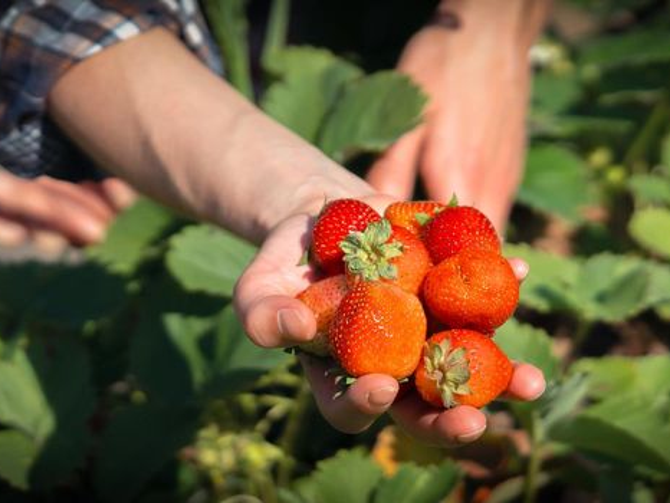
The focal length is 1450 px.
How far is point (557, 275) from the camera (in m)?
0.781
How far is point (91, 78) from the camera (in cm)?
72.4
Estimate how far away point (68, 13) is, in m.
0.726
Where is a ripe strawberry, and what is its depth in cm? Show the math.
Pixel: (462, 370)
Opposite edges: (416, 374), (514, 367)
Span in pixels = √((514 − 416)² + (374 − 367)²) = 98 px
Actual span ≈ 3.7 cm
Depth = focal length × actual span / span in pixels = 1450 × 3.7 / 98 = 54.7 cm
